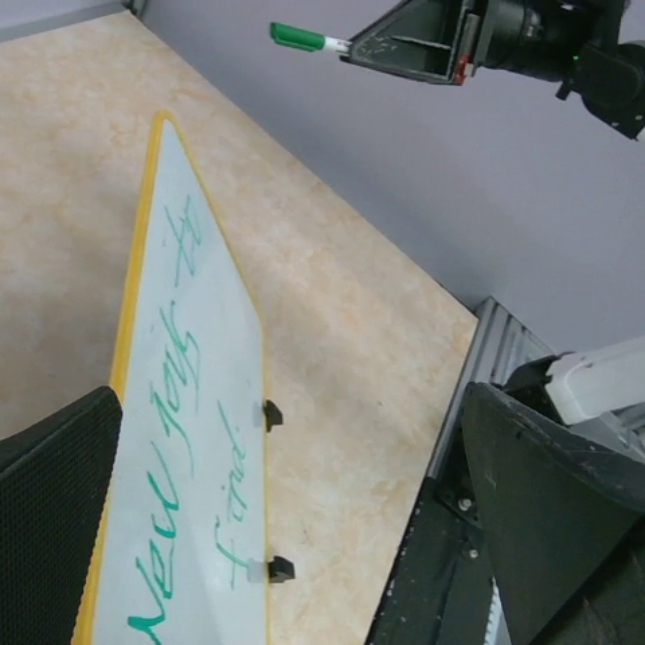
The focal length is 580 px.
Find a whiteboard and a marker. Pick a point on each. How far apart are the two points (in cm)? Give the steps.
Whiteboard: at (180, 585), depth ≈ 29.8 cm
Marker: at (288, 36), depth ≈ 43.5 cm
Offset across the image ≈ 35.4 cm
Depth offset = 43.5 - 29.8 = 13.7 cm
Total distance = √(offset across the image² + depth offset²) = √(35.4² + 13.7²) = 38.0 cm
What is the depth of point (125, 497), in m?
0.25
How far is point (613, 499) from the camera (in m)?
0.08
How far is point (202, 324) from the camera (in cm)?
40.6
